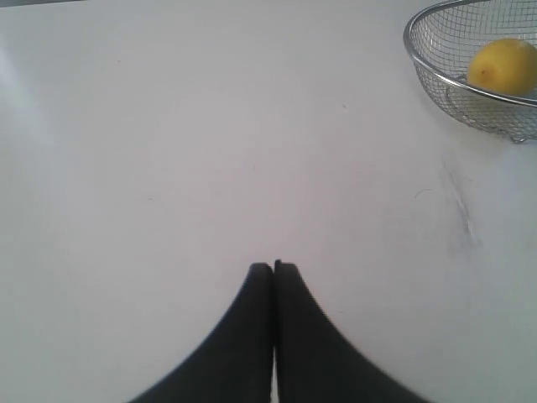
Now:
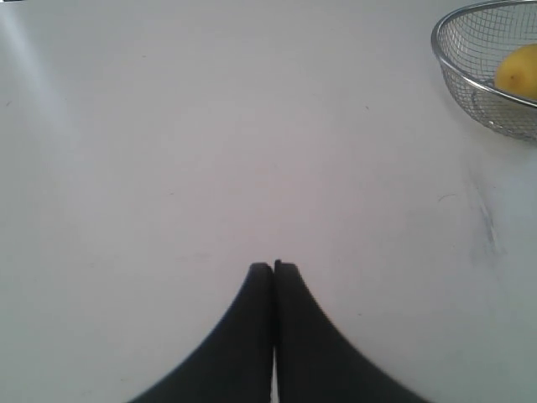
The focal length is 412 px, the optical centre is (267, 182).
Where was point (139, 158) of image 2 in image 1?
[116, 164]
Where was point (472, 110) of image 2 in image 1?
[446, 105]
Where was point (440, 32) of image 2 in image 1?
[412, 29]
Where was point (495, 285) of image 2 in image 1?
[473, 277]
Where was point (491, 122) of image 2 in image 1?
[464, 116]
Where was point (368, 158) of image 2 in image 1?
[346, 156]
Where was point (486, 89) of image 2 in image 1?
[457, 85]
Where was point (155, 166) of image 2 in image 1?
[133, 172]
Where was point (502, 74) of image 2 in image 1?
[473, 69]
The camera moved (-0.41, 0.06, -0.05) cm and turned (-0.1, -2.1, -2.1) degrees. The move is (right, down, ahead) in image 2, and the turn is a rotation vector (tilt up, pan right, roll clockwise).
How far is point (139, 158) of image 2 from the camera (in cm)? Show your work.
Match in image 1: (116, 164)
Lens distortion: small
Without the rotation = (116, 164) rotated by (0.1, 2.1, 2.1) degrees = (134, 158)
Parallax in x = 134 - 139 = -5 px, too small to triangulate
Estimated depth ~ 35.5 cm
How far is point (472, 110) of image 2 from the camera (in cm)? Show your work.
Match in image 1: (446, 105)
Lens distortion: small
Without the rotation = (446, 105) rotated by (0.1, 2.1, 2.1) degrees = (467, 110)
Parallax in x = 467 - 472 = -5 px, too small to triangulate
Estimated depth ~ 37.4 cm
